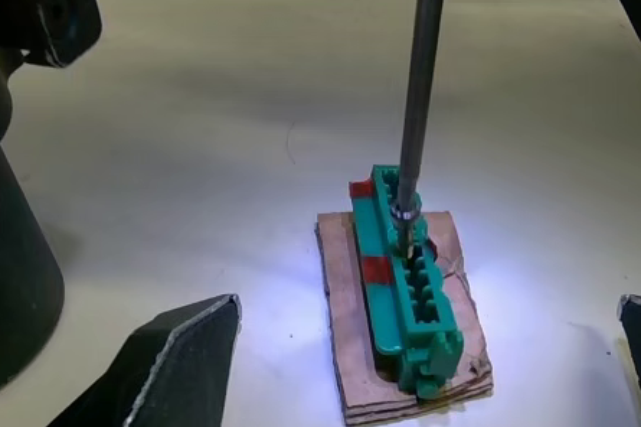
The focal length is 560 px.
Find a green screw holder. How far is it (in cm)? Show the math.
Location: (418, 341)
Opposite edges: (364, 289), (441, 275)
Apparent size = √((441 − 364)² + (289 − 275)²) = 78 px
True size ≈ 1.4 cm
Distance = focal length × true size ÷ apparent size = 560 × 1.4 ÷ 78 = 10.1 cm
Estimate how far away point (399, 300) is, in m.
0.095
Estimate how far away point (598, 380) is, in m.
0.103
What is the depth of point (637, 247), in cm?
12.8
